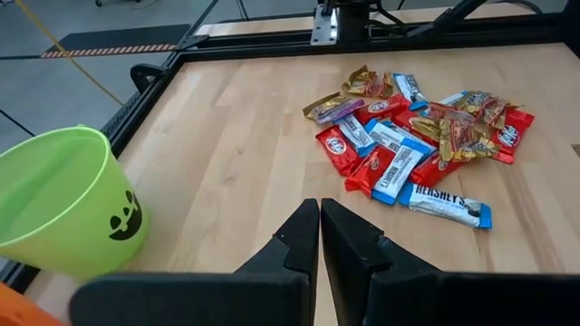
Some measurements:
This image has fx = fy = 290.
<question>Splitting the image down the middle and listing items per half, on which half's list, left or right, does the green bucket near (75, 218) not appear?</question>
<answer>right</answer>
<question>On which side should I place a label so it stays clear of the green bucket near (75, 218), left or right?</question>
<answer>right</answer>
